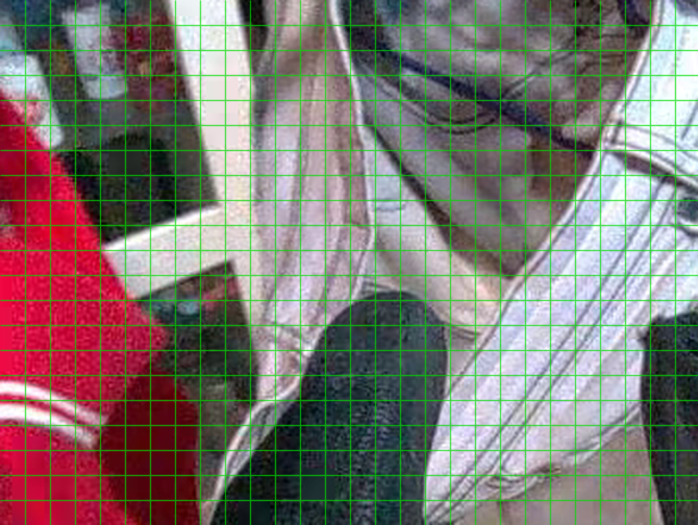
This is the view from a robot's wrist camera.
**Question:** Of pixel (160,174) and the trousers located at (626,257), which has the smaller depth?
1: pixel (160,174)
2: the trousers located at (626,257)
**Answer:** 2: the trousers located at (626,257)

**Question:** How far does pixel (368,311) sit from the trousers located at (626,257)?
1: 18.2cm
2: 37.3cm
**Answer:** 1: 18.2cm

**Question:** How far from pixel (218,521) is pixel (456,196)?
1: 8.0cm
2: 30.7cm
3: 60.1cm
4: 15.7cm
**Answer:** 2: 30.7cm

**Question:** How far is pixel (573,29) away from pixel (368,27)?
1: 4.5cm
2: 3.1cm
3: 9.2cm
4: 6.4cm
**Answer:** 3: 9.2cm

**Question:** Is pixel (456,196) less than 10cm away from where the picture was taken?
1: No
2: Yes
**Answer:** 1: No

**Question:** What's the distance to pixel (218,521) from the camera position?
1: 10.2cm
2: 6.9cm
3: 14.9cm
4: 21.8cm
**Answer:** 2: 6.9cm

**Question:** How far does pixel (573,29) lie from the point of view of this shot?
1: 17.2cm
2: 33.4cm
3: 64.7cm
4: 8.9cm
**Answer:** 2: 33.4cm

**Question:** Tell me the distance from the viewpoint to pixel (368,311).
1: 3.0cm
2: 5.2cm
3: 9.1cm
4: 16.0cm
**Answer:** 3: 9.1cm

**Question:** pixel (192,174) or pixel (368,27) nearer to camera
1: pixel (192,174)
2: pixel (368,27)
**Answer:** 2: pixel (368,27)

